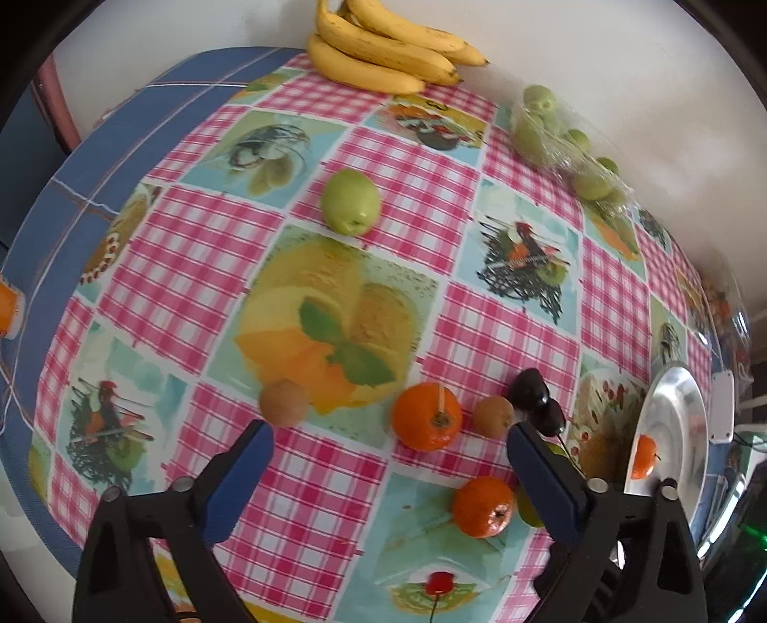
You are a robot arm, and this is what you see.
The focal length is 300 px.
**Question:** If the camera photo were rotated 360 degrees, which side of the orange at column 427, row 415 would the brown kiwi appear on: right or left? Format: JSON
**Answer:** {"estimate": "left"}

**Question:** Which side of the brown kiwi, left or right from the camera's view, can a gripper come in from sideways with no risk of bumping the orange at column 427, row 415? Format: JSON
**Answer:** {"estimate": "left"}

